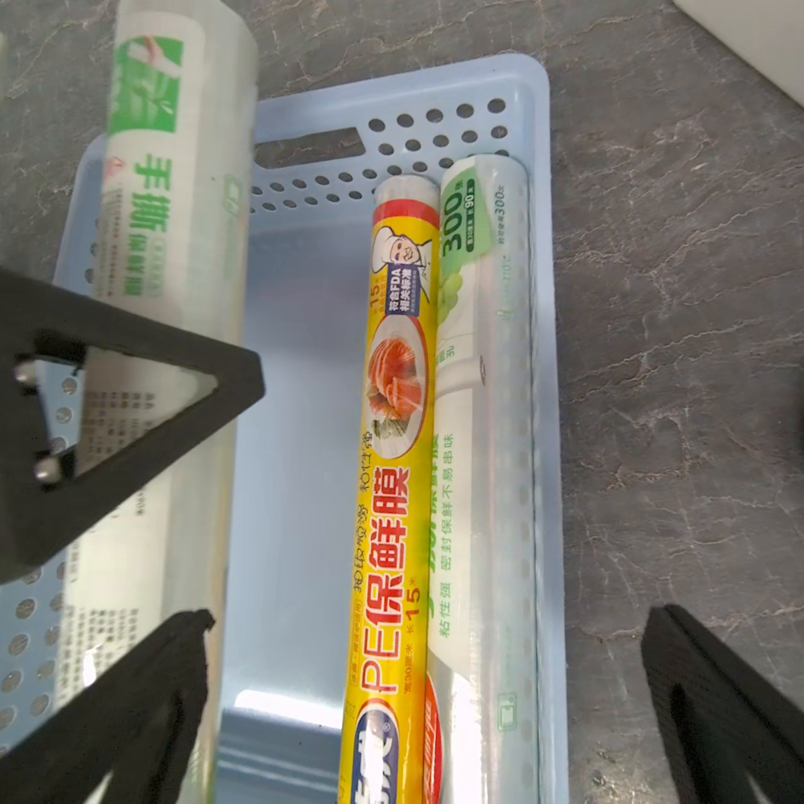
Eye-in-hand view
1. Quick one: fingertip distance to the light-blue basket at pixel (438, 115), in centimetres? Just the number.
22.0
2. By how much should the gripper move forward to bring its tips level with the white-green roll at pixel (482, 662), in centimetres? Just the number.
5.7
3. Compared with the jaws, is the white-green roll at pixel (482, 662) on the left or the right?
right
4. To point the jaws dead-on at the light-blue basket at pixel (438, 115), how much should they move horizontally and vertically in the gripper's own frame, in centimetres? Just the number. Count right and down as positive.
0.6, -10.2
